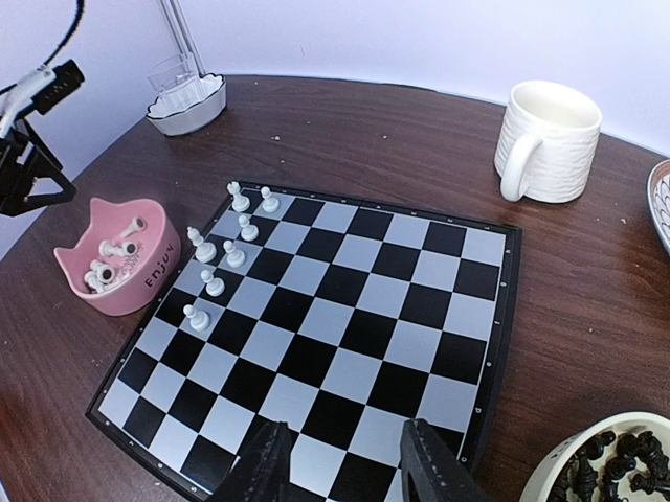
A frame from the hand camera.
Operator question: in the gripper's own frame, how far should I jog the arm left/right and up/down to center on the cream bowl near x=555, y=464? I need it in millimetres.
right 115 millimetres; down 79 millimetres
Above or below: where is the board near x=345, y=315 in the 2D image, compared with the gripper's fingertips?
above
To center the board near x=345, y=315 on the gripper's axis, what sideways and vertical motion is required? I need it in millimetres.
right 2 millimetres; down 56 millimetres
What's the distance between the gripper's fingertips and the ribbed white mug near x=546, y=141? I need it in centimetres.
28.1 centimetres
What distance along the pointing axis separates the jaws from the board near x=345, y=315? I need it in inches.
5.8 inches
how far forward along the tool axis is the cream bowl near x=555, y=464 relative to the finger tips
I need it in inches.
0.9 inches
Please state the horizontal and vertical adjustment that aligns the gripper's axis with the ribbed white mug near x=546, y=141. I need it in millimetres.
right 173 millimetres; up 67 millimetres
